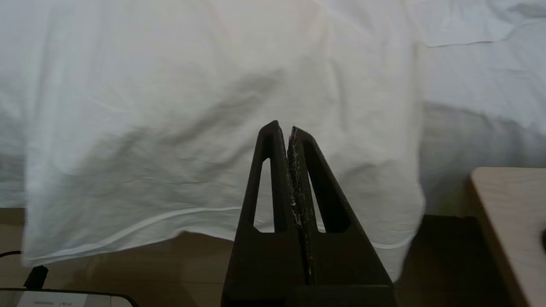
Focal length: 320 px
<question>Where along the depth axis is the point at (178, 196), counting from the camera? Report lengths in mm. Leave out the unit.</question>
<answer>335</answer>
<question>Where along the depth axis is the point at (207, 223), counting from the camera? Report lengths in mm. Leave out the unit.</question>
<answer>365</answer>
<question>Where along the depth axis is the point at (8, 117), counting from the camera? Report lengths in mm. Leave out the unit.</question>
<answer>314</answer>
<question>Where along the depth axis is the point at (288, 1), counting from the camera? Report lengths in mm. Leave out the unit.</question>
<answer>295</answer>
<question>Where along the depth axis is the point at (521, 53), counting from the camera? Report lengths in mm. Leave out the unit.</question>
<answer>372</answer>
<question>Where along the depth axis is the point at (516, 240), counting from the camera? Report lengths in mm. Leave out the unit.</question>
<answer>307</answer>
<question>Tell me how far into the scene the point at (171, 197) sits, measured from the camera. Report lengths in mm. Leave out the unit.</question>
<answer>336</answer>
